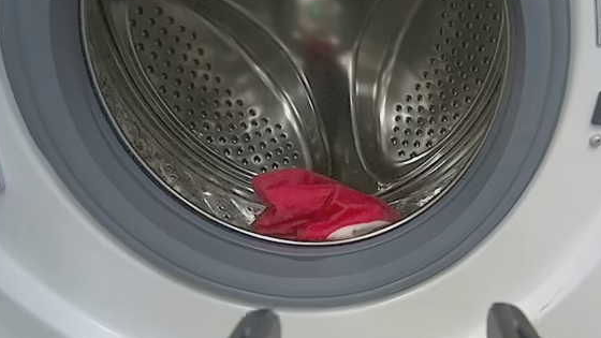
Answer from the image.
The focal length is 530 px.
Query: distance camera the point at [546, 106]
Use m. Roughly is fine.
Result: 0.32 metres
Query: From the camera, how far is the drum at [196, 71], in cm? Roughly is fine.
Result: 71 centimetres
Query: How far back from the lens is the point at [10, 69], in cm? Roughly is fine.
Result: 34 centimetres
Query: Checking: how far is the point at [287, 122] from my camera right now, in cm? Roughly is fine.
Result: 72 centimetres
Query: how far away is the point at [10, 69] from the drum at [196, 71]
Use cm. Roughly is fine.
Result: 38 centimetres
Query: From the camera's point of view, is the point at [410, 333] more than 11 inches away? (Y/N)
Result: Y
